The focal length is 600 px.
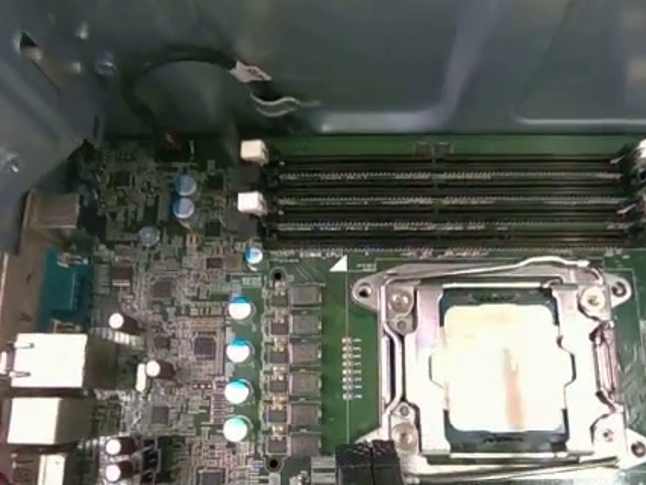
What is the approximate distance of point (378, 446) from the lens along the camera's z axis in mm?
150

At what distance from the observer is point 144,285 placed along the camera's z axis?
22.5 centimetres

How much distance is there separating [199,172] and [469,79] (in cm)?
10.7

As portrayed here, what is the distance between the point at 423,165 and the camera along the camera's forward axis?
233 mm

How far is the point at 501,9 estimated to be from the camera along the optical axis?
0.17 meters

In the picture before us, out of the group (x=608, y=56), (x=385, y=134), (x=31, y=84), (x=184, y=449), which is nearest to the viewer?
(x=31, y=84)

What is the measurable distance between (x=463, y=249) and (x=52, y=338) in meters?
0.15

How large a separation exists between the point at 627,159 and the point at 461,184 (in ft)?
0.20

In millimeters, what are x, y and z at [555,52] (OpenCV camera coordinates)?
(73, -60, 186)

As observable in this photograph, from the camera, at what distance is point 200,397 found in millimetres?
214

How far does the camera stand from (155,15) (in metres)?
0.17

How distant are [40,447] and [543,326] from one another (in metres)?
0.17

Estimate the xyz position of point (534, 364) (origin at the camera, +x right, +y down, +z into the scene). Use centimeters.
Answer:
(7.3, 4.2, 20.7)

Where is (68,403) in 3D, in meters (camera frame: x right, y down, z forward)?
(-0.081, 0.052, 0.194)

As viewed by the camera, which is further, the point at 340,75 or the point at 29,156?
the point at 340,75

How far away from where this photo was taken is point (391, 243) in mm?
226

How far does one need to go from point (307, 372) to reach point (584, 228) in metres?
0.12

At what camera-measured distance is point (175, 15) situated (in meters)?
0.17

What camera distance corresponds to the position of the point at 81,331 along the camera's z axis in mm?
219

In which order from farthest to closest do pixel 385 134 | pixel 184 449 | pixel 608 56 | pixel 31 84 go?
pixel 385 134 > pixel 184 449 > pixel 608 56 > pixel 31 84

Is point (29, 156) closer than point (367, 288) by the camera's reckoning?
Yes

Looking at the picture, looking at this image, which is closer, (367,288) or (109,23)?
(109,23)

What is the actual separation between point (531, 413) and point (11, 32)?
0.19m
